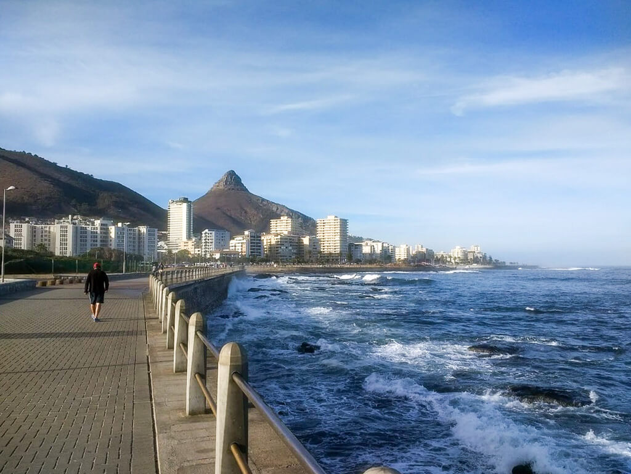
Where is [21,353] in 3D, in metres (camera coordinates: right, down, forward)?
(-5.32, 2.10, 8.88)

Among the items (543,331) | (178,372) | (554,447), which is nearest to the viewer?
(178,372)

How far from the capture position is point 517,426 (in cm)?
955

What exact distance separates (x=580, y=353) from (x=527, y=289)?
45.6 m

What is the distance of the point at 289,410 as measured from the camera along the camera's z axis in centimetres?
1027

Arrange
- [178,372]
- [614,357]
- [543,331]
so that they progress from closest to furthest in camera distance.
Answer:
[178,372] < [614,357] < [543,331]

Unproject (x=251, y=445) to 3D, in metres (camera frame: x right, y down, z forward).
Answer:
(-0.53, 1.72, 4.07)

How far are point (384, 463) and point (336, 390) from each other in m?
4.16

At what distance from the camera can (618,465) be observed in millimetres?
7973

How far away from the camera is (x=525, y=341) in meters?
20.3

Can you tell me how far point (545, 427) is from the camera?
31.6 ft

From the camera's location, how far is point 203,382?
4.51 m

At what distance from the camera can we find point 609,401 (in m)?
11.5

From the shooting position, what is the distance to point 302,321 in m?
25.9

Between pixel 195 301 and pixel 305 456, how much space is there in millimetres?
27140

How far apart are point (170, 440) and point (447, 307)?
34266 millimetres

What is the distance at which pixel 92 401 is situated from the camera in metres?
5.67

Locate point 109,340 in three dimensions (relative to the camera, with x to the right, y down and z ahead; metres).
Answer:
(-4.30, 2.17, 10.25)

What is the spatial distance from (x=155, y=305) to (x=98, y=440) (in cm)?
1279

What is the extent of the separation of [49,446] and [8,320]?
11.5 meters

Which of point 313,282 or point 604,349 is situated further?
point 313,282

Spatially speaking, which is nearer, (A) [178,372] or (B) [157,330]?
(A) [178,372]

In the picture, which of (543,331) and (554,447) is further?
(543,331)
